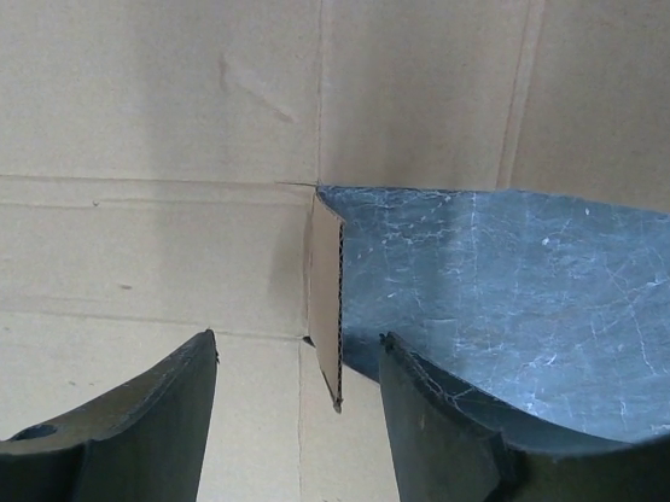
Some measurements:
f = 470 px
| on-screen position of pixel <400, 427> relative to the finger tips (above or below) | below |
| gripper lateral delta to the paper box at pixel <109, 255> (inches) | 3 left |
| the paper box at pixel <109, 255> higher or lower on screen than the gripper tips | higher |
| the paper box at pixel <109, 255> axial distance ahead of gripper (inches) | 2 |
